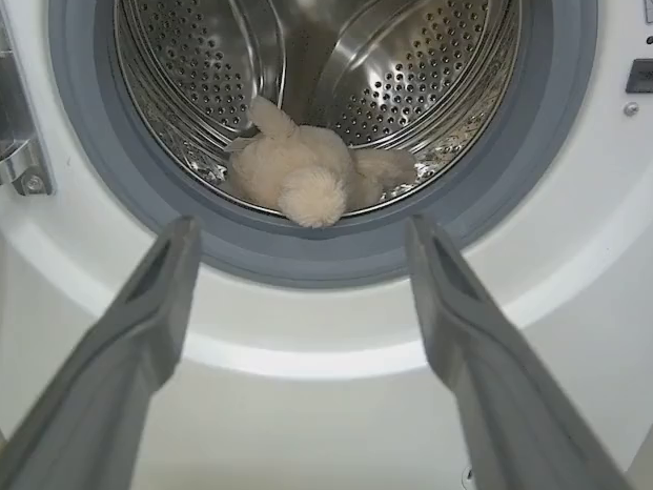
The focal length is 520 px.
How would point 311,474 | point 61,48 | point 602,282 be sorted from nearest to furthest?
point 61,48 < point 602,282 < point 311,474

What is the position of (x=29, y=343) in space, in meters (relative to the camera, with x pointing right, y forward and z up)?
(-0.241, 0.415, -0.080)

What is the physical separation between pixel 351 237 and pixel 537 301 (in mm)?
154

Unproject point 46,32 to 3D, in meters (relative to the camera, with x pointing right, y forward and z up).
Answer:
(-0.173, 0.300, 0.130)

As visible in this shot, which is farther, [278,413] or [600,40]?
[278,413]

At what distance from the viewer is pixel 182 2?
412 millimetres

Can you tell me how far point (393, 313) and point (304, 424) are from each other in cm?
13.7

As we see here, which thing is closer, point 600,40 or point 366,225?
point 600,40

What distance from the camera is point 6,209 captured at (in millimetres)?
357

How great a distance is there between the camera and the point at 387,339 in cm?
44.3

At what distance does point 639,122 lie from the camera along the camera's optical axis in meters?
0.338

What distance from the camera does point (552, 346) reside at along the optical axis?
0.425 metres

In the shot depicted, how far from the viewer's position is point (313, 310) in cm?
42.9

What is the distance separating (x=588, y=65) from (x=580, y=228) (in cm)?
12.4

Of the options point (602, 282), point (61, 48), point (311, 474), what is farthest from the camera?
point (311, 474)

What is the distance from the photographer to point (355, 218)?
46.0cm

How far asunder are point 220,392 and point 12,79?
0.954ft

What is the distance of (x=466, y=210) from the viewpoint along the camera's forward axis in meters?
0.376

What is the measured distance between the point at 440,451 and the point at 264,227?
0.883 feet

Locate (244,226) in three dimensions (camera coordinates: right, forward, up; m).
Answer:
(-0.071, 0.439, 0.015)

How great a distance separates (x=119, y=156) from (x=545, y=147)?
0.289 meters

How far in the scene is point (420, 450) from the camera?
0.503 m

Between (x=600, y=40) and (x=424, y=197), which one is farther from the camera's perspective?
(x=424, y=197)
